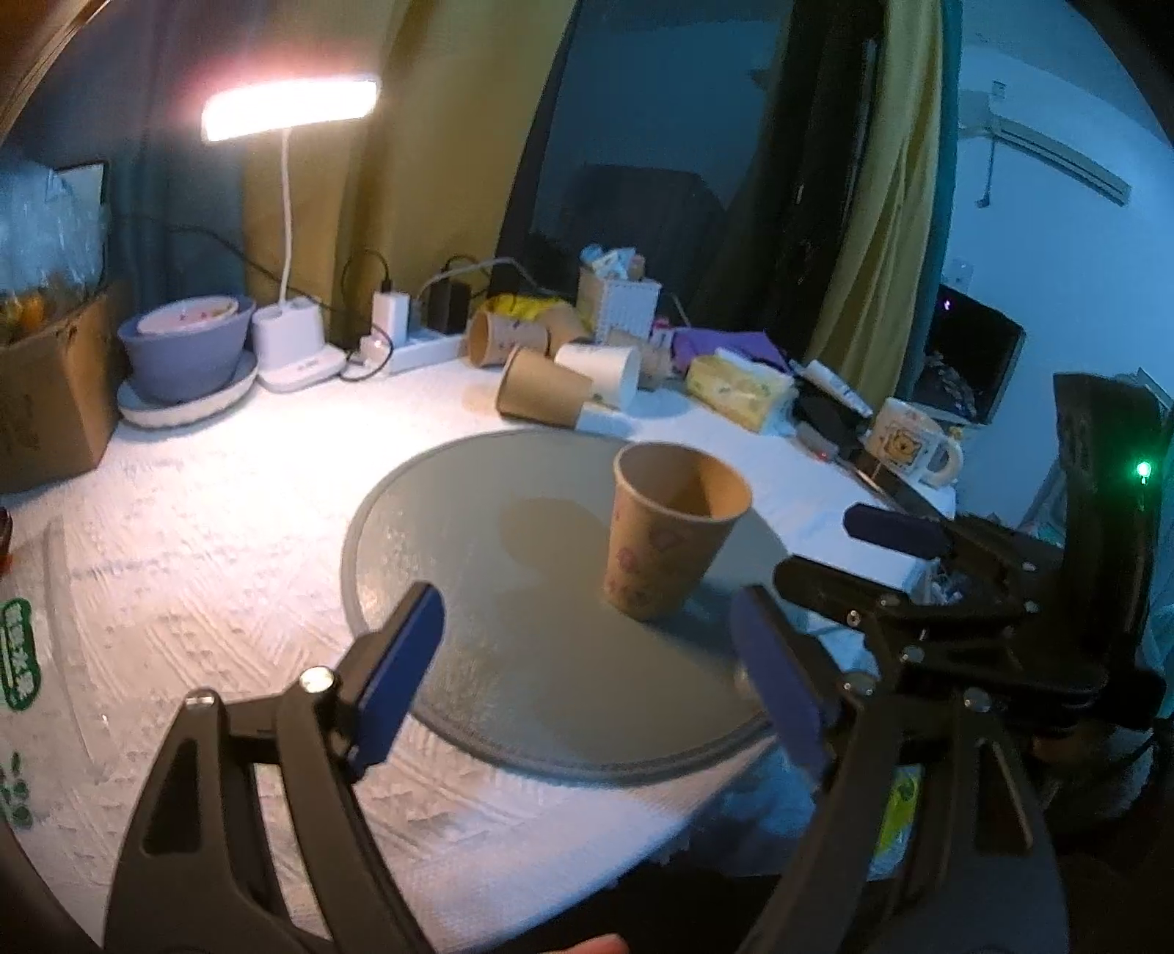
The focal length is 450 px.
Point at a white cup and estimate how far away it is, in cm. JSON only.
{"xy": [613, 369], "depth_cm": 45.3}
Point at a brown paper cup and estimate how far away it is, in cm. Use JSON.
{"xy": [687, 488], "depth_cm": 25.9}
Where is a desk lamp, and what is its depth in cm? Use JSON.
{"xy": [295, 356], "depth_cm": 41.5}
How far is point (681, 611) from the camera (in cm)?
25.7
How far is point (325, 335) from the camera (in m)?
0.46
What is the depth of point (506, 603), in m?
0.24
